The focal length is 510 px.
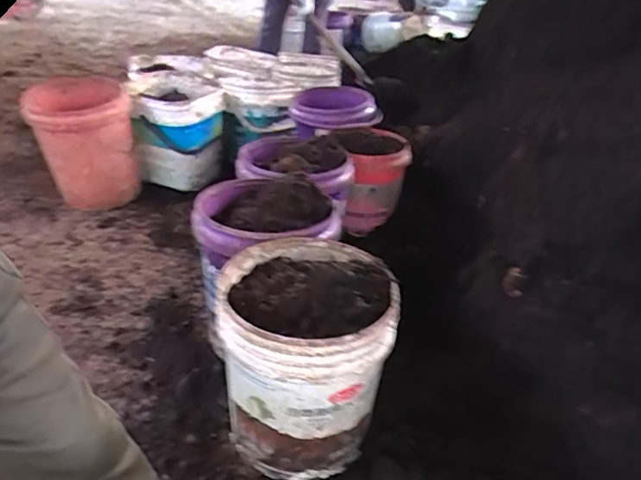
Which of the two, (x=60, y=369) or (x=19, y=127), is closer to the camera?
(x=60, y=369)

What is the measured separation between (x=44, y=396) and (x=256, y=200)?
71.6cm

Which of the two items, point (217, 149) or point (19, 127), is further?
point (19, 127)

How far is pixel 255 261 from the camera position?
947mm

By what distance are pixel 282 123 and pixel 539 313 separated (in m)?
1.130

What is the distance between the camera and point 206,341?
4.015 feet

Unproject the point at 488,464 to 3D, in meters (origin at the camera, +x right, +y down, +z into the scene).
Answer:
(0.315, 0.421, 0.926)

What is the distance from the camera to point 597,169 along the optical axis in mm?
1218

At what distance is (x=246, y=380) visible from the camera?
2.755 ft

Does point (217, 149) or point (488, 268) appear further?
point (217, 149)

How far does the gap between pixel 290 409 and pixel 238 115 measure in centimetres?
128.0

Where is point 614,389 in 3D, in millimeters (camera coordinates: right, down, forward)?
(542, 275, 905)

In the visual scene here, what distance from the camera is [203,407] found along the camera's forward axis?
3.524 feet

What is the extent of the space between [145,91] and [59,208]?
48.3 cm

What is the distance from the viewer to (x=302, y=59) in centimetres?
218.3

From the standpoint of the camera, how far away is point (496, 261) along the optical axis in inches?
46.19

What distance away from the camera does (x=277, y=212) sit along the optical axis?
107.3cm

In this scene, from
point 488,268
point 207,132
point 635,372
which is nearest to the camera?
point 635,372

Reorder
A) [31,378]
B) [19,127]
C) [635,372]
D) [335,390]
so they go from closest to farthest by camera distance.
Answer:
1. [31,378]
2. [335,390]
3. [635,372]
4. [19,127]

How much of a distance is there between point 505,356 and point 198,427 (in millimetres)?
654

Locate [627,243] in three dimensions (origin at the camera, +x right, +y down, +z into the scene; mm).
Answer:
(652, 8, 1056)

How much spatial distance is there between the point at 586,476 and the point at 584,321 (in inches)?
11.87

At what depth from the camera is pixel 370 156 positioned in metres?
1.438
